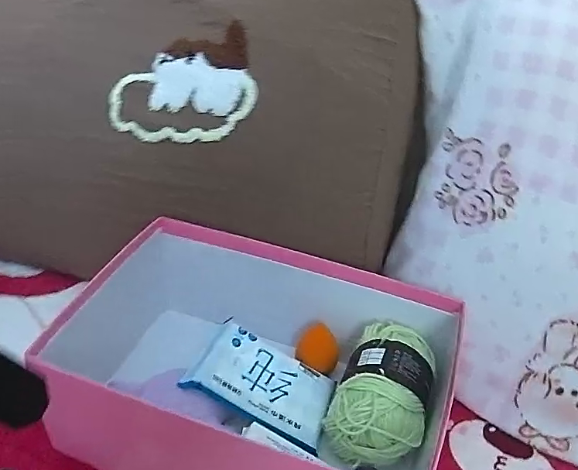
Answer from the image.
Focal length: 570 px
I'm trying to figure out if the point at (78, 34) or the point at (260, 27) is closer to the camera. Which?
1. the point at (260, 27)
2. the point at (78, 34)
1. the point at (260, 27)
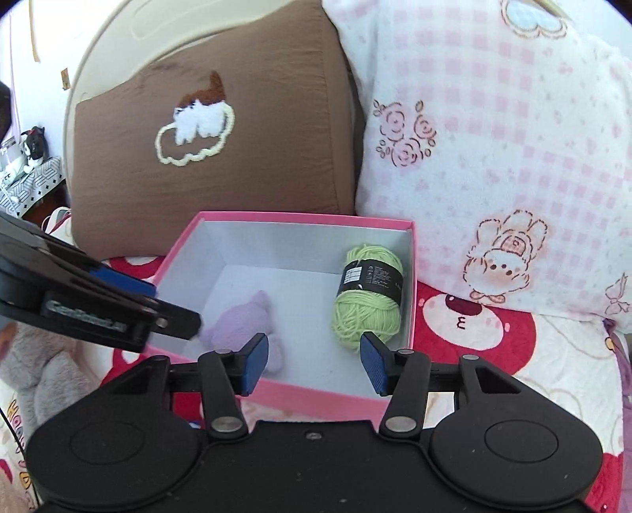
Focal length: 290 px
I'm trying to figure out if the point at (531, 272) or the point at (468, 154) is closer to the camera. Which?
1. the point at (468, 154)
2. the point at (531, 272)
1. the point at (468, 154)
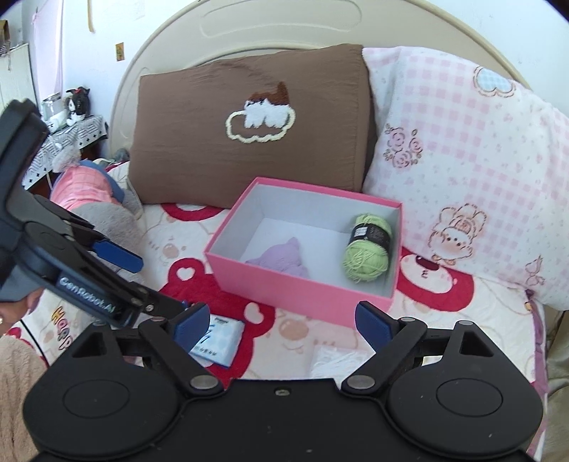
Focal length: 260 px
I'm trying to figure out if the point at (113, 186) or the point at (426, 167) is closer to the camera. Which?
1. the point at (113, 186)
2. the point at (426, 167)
2. the point at (426, 167)
